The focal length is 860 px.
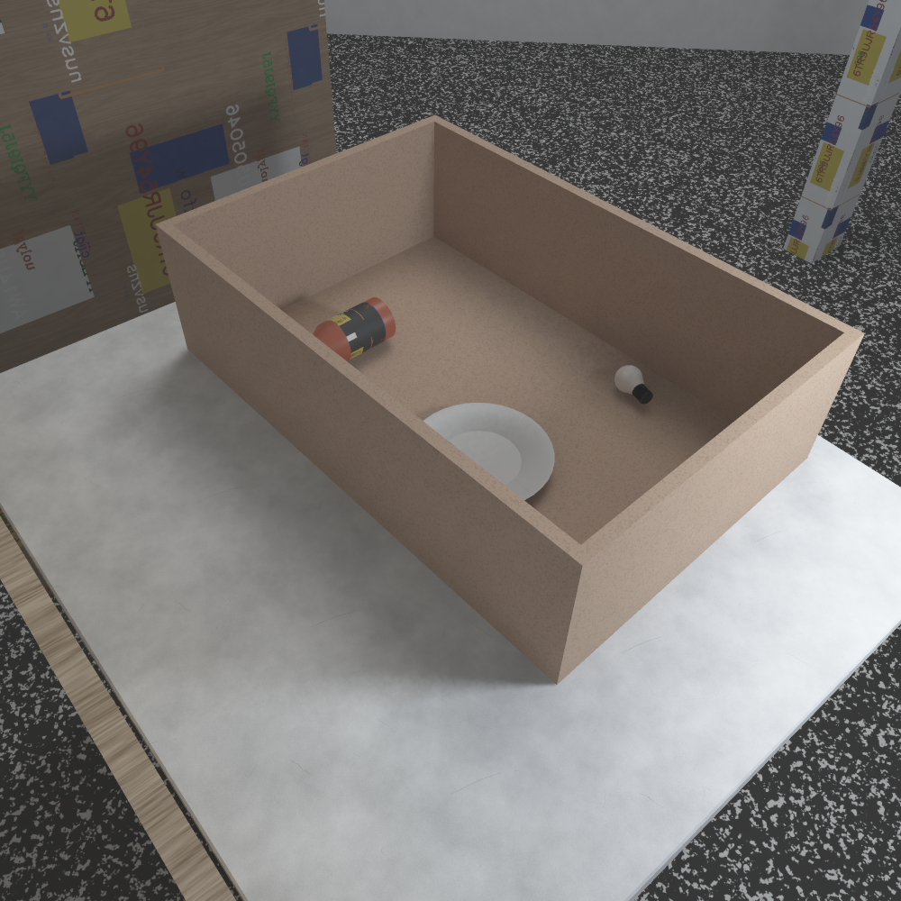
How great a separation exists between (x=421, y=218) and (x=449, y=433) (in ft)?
1.274

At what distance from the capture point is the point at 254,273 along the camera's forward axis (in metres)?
1.023

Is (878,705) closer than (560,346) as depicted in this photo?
No

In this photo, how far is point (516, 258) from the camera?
43.30 inches

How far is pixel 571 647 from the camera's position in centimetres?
70.1

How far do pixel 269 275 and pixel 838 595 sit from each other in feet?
2.358

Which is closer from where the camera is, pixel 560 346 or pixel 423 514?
pixel 423 514

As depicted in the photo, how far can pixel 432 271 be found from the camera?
1150 mm

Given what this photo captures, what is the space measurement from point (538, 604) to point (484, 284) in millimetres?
562

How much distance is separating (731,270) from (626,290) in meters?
0.141

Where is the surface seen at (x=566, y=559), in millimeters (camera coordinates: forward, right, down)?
(622, 84, 79)

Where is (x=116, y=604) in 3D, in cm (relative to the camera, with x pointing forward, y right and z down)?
(78.0, -30.4, 14.0)

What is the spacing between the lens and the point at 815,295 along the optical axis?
238.3cm

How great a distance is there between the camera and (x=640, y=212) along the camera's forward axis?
267.2 centimetres

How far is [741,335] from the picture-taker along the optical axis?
893 mm

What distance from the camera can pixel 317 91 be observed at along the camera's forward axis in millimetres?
1400

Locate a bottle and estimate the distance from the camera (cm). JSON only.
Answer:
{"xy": [358, 329], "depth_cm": 98.9}

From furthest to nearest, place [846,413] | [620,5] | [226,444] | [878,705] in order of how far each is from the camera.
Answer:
[620,5]
[846,413]
[878,705]
[226,444]
